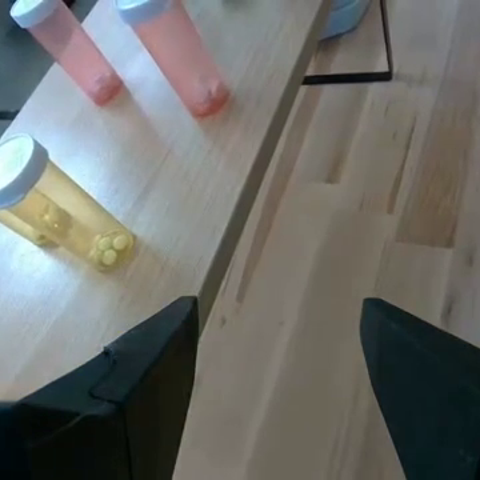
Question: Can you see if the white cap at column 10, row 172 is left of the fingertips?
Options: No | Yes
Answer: Yes

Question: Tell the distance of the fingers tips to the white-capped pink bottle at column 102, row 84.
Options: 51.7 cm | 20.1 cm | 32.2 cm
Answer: 20.1 cm

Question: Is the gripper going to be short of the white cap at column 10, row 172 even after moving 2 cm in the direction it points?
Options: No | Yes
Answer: Yes

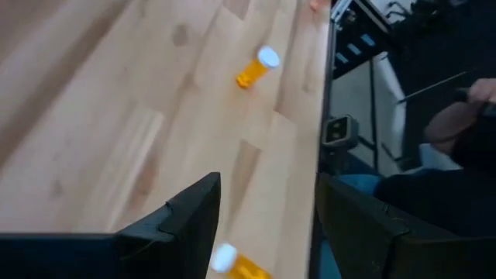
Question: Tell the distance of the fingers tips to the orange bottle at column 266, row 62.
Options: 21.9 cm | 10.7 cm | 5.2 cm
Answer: 21.9 cm

